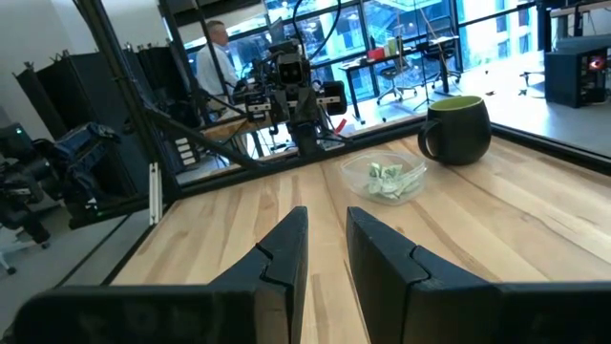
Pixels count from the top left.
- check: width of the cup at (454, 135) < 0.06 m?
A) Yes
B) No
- B
